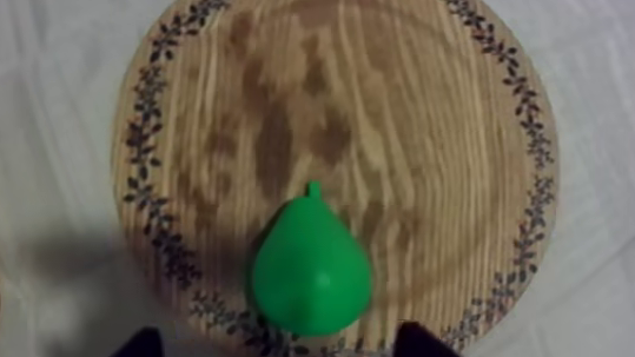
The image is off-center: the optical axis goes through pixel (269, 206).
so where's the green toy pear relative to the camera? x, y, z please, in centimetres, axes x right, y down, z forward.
2.4, 3.2, 24.6

